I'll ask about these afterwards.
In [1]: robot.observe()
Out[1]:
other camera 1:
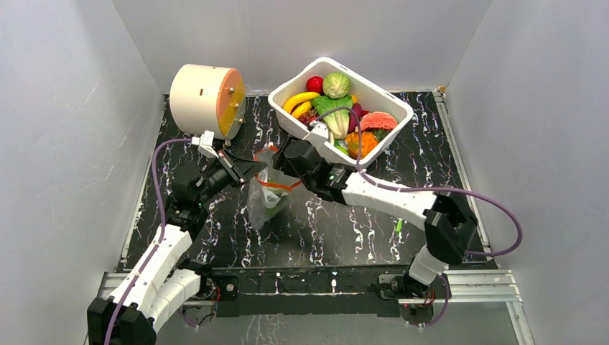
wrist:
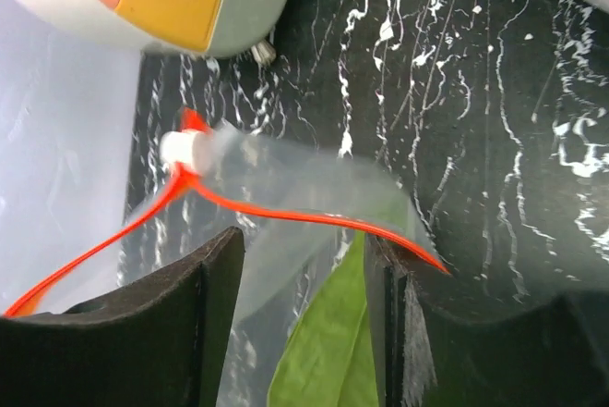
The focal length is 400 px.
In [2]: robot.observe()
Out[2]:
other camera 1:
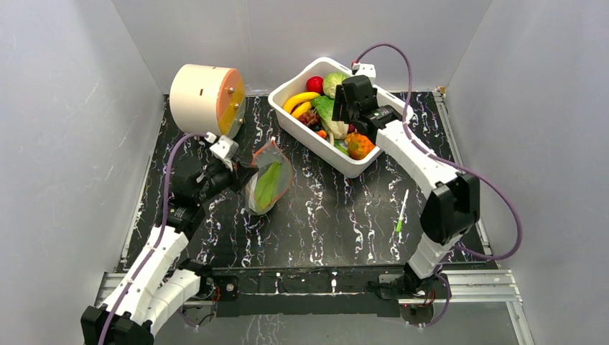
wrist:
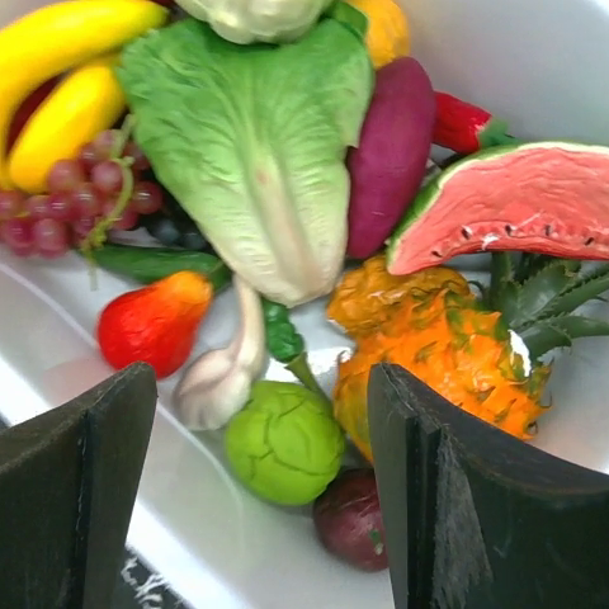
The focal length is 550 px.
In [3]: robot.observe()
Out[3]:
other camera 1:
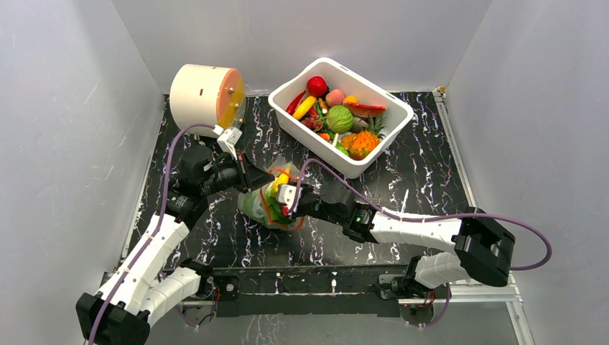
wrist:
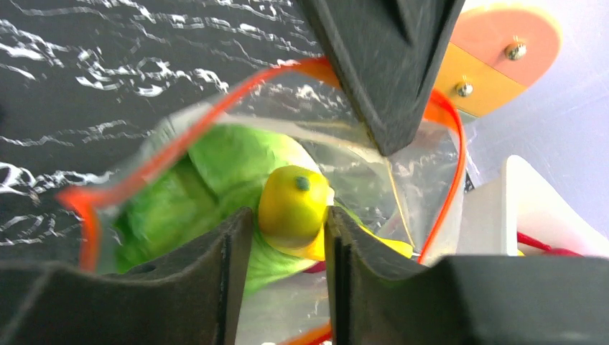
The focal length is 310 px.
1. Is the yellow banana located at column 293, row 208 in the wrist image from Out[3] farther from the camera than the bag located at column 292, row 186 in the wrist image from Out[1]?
no
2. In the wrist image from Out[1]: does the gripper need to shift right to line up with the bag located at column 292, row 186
no
